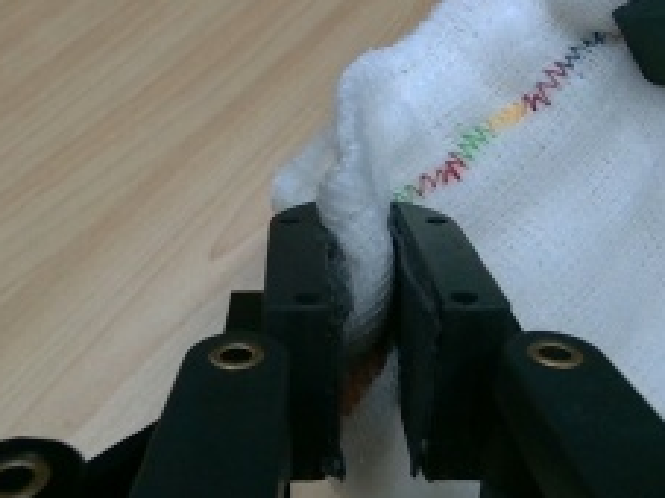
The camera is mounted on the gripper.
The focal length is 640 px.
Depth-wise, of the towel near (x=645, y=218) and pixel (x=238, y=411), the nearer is pixel (x=238, y=411).
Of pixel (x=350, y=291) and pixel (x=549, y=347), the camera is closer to pixel (x=549, y=347).
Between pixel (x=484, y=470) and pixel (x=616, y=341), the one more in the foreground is pixel (x=484, y=470).
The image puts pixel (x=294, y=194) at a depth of 4.5 inches.
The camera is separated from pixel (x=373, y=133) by 4.2 inches.
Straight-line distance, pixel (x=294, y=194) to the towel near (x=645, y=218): 2.8 inches.
